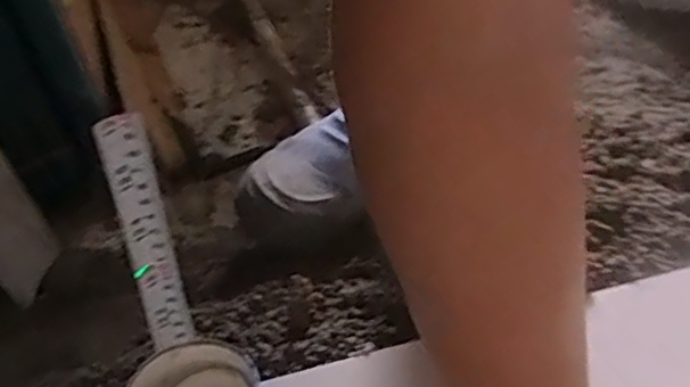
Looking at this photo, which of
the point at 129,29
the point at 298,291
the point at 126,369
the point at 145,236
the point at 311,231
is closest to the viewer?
the point at 145,236

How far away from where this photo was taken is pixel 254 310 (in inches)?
20.63

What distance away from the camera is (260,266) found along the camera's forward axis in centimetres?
63.3

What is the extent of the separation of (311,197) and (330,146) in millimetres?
64

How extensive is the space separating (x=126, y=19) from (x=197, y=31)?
0.352ft

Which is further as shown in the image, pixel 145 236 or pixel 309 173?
pixel 309 173

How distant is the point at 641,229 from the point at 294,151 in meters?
0.298

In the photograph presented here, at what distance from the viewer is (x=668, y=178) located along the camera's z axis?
0.655m

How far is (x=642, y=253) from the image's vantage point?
1.814ft

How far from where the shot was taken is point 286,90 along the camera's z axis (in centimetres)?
91.0

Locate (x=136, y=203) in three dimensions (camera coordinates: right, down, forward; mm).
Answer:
(-108, 5, 369)

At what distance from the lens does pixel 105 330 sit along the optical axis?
55.5 cm

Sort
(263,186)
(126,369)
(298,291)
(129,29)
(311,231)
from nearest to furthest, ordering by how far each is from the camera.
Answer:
(126,369) < (298,291) < (263,186) < (311,231) < (129,29)

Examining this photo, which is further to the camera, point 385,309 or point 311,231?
point 311,231

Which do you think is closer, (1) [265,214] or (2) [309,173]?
(2) [309,173]

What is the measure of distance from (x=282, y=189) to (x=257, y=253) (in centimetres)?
9.2

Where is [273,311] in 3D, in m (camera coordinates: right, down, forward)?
(-0.052, 0.086, 0.522)

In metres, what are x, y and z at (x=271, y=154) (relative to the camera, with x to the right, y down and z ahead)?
(-0.066, -0.035, 0.645)

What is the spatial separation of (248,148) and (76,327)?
1.000 feet

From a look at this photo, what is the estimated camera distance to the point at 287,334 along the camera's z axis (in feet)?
1.650

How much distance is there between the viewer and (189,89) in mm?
923

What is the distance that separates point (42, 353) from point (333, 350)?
0.230 metres

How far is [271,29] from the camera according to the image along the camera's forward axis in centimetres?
102.5
